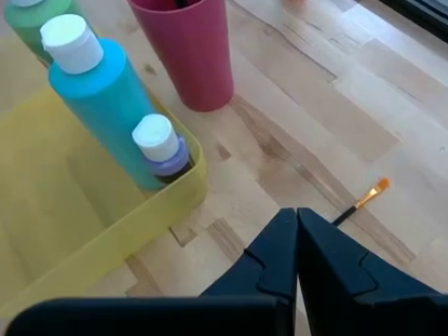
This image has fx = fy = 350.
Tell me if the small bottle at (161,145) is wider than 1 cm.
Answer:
yes
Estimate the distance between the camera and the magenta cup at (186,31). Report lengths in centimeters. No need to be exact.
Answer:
27 cm
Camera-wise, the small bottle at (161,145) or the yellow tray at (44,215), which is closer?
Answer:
the small bottle
